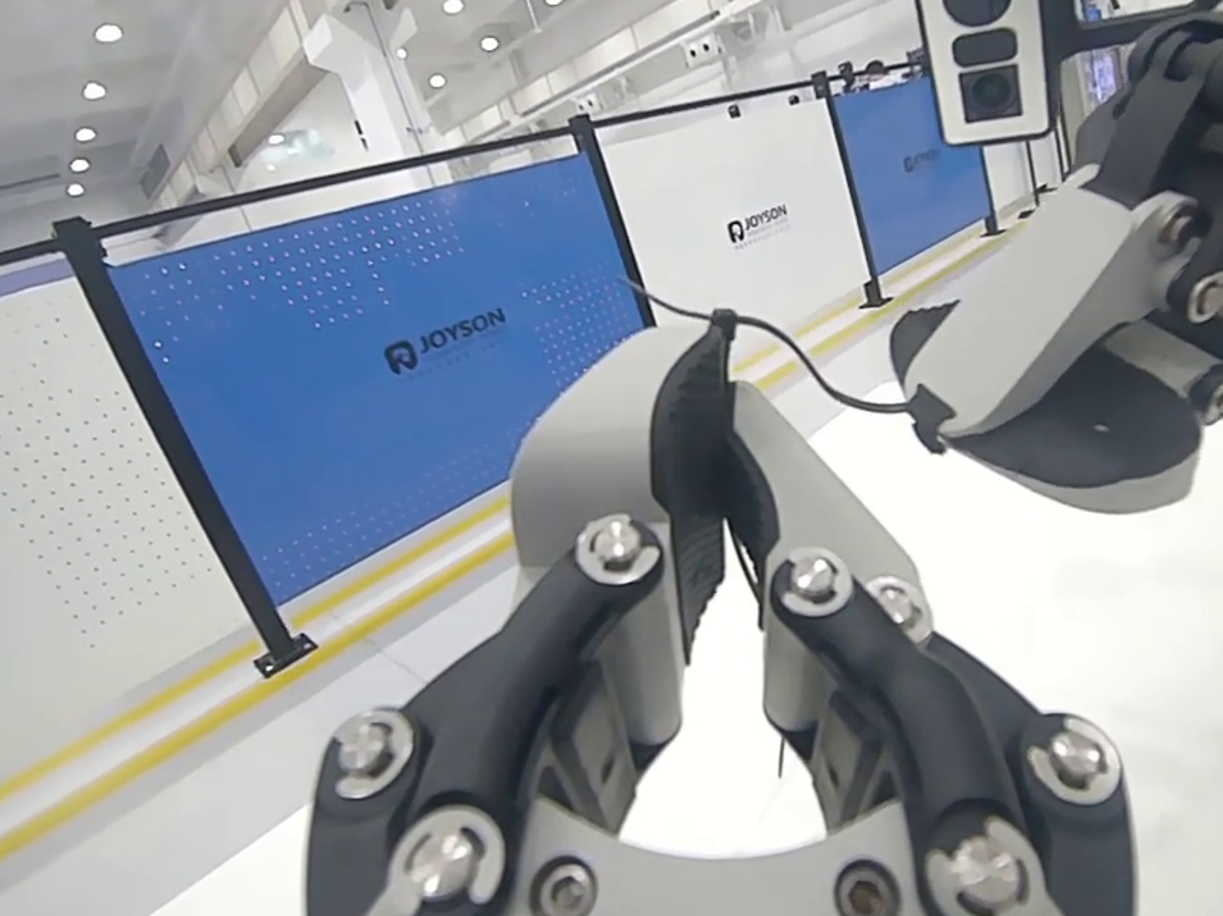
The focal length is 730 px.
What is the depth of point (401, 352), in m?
2.164
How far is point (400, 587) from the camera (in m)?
2.083
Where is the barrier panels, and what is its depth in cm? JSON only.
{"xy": [372, 403], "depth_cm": 210.0}
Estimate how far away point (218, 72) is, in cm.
545.9
